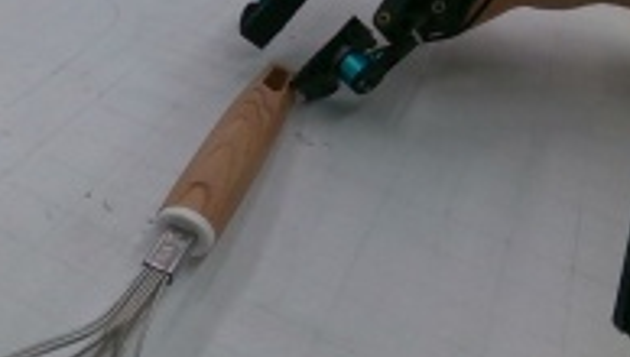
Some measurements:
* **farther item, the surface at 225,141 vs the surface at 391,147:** The surface at 391,147
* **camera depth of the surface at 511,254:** 0.277 metres
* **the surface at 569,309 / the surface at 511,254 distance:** 0.028 metres
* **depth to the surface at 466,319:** 0.247 metres
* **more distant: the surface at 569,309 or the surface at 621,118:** The surface at 621,118
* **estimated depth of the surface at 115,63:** 0.314 metres
